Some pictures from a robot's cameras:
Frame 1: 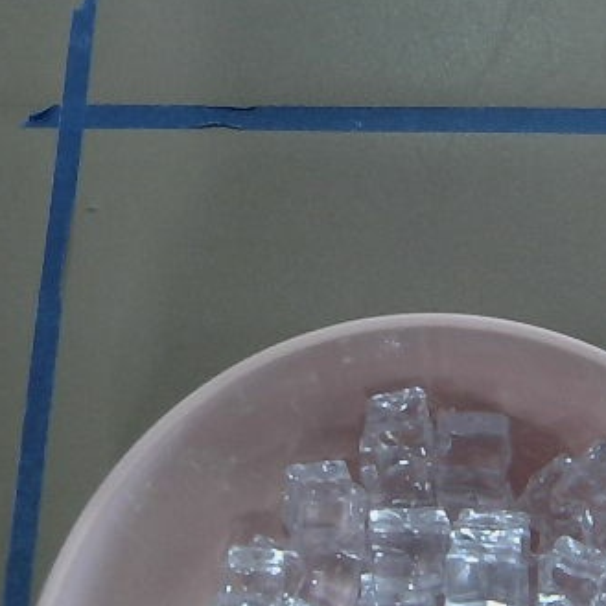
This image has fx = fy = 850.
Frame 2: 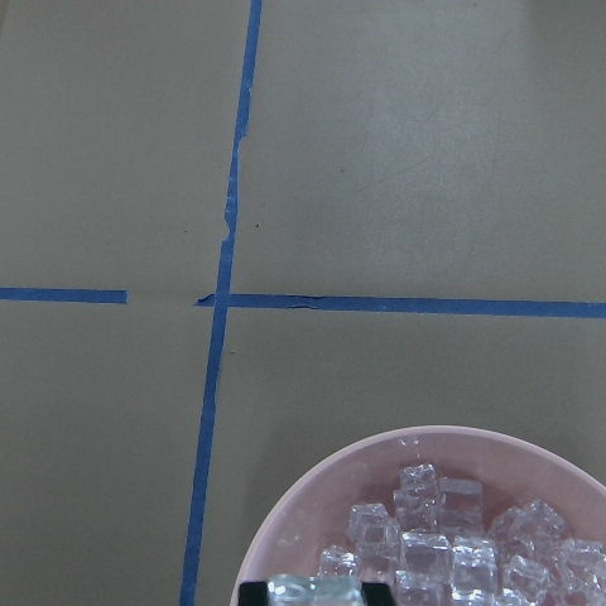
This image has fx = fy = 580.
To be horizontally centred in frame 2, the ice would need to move left.
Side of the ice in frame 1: right.
